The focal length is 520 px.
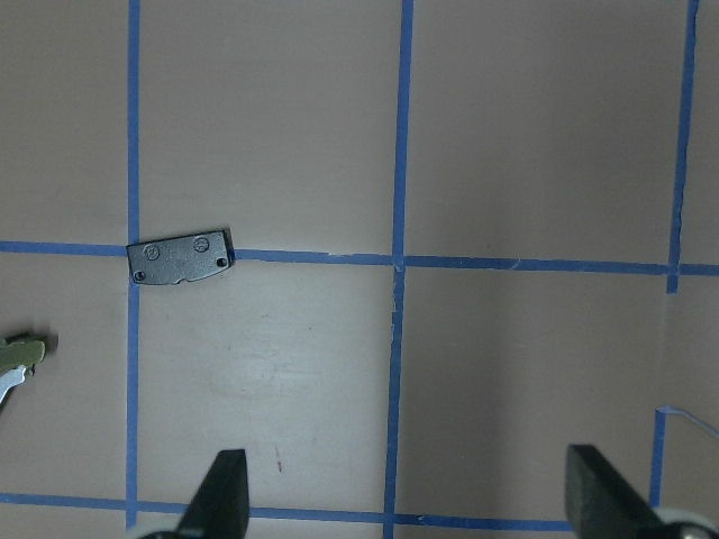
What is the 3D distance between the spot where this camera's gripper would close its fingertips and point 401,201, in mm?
326

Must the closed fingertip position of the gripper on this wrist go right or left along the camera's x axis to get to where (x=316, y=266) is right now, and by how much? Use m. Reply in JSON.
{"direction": "left", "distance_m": 0.054}

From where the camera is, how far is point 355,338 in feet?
1.55

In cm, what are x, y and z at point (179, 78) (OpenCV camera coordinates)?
(-16.2, -17.1, 46.0)

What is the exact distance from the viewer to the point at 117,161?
466 mm

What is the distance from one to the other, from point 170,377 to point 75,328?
0.10 metres

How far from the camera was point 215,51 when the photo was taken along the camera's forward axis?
1.500 feet

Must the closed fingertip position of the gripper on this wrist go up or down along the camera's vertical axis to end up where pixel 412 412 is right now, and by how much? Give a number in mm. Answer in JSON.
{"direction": "down", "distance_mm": 71}

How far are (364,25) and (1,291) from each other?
407 millimetres

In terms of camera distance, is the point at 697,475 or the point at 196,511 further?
the point at 697,475

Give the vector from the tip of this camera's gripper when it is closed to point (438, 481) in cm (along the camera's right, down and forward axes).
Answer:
(5.8, 13.5, 31.9)

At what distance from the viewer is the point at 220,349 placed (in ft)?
1.56

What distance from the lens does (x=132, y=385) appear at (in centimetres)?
48.0

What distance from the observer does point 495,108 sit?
45.5cm

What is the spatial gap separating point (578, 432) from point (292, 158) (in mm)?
357

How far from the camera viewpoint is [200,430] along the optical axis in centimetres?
48.2

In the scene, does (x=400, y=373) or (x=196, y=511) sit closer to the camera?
(x=196, y=511)

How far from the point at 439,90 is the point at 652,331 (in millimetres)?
286

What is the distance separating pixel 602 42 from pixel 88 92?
1.487ft

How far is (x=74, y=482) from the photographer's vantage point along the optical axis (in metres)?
0.49

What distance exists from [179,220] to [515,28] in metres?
0.34

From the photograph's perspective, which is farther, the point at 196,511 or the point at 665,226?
the point at 665,226

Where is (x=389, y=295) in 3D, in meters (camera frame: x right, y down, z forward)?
(0.024, 0.022, 0.468)

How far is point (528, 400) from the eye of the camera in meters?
0.47

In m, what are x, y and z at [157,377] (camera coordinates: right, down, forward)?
(-0.188, 0.098, 0.479)
